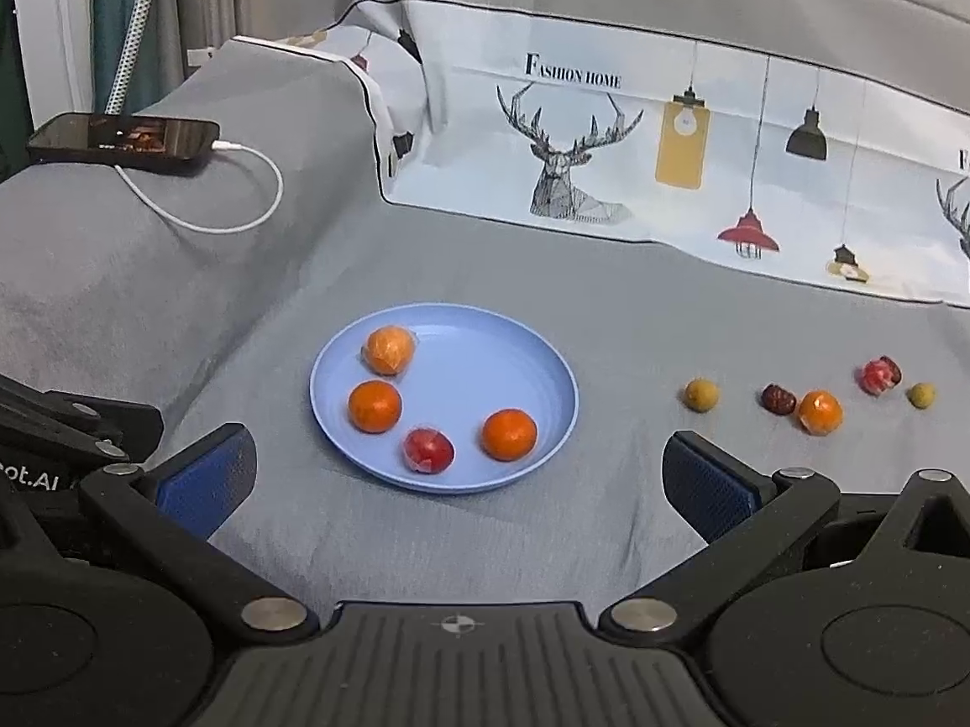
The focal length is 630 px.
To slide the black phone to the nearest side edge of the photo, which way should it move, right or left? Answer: left
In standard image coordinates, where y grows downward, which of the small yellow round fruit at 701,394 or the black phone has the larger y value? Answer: the small yellow round fruit
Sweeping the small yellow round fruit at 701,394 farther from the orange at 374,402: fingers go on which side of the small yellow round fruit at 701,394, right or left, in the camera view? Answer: left
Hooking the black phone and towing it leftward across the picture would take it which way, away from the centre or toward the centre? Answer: away from the centre
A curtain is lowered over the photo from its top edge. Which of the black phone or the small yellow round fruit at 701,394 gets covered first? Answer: the black phone
